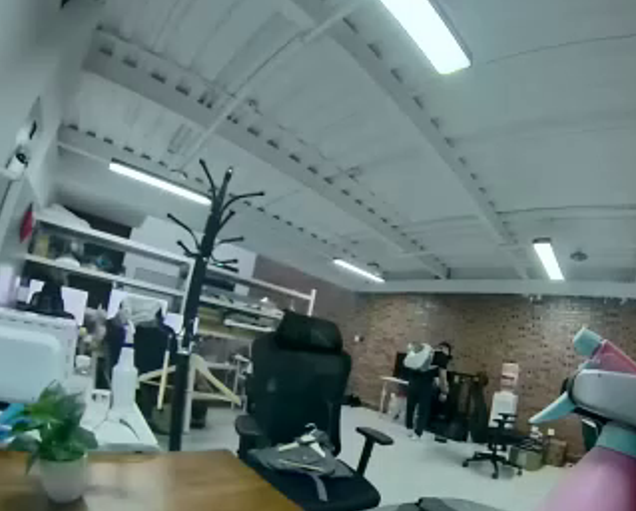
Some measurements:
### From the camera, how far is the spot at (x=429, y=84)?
about 185.9 centimetres

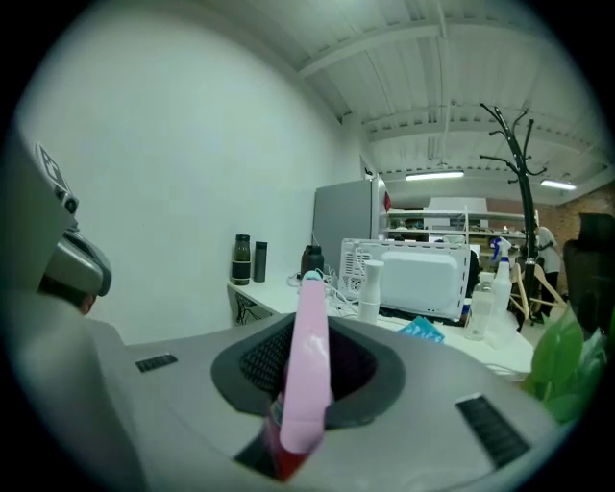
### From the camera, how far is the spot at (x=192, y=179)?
about 53.1 centimetres

